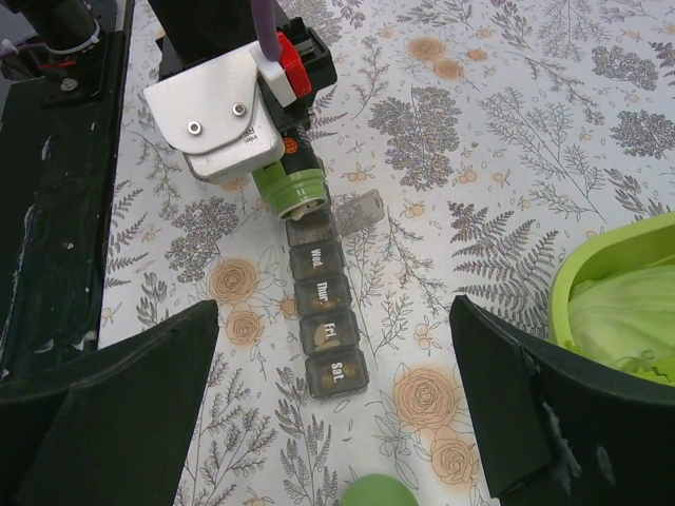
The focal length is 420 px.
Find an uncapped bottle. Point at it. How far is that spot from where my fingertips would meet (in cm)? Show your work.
Where the fingertips would meet: pixel (334, 311), depth: about 14.9 cm
Uncapped bottle: pixel (290, 190), depth: about 28.5 cm
Ahead = object depth - fingertip depth = 28.5 - 14.9 = 13.6 cm
Right of the fingertips: about -3.1 cm
Down from the fingertips: about -6.5 cm
Distance = sqrt(ahead^2 + right^2 + down^2) = sqrt(13.6^2 + (-3.1)^2 + (-6.5)^2) = 15.4 cm
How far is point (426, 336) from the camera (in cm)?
30.1
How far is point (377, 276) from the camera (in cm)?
32.6
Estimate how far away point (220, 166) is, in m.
0.18
